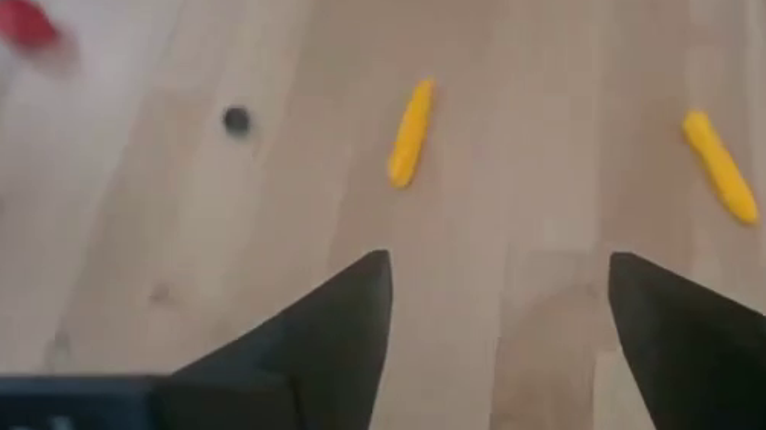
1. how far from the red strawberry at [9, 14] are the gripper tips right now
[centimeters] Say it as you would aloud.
Thirty-seven centimetres.
